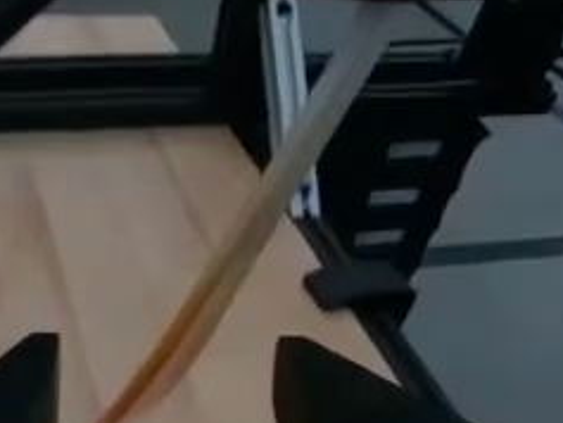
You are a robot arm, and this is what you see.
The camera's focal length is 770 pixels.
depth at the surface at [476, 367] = 1687 millimetres
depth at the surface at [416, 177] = 659 millimetres
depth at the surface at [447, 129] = 642 millimetres
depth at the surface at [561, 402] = 1668 millimetres
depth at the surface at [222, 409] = 354 millimetres
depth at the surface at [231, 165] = 526 millimetres
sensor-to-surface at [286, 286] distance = 438 millimetres
